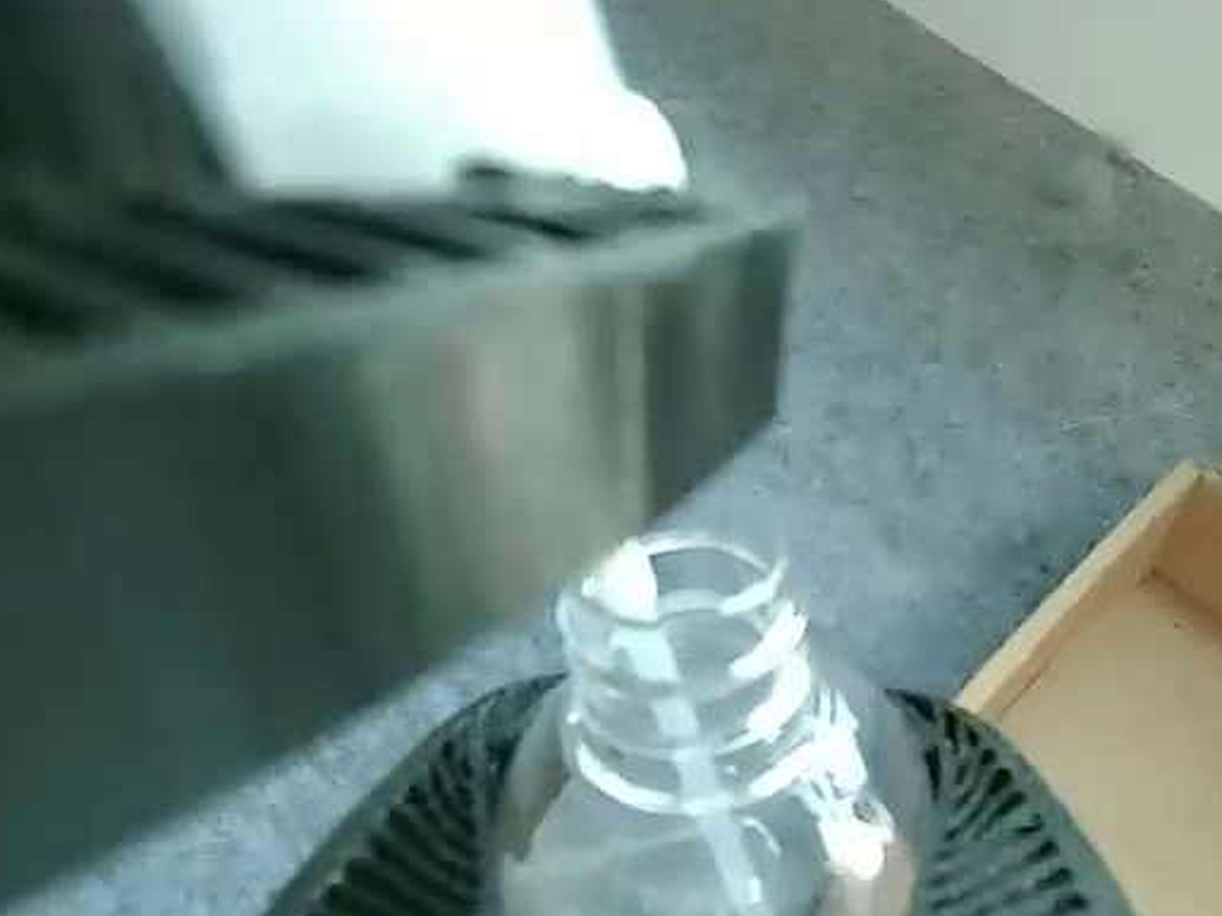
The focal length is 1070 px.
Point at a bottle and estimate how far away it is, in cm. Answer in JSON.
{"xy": [716, 807], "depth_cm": 9.8}
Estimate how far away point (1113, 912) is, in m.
0.086
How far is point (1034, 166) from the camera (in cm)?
42.3
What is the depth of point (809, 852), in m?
0.098
